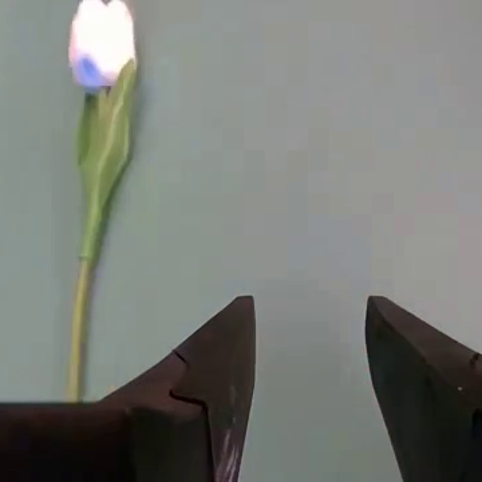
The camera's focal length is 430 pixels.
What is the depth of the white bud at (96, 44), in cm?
22.2
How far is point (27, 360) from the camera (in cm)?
22.1
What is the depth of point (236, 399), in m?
0.078
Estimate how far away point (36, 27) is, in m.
0.285
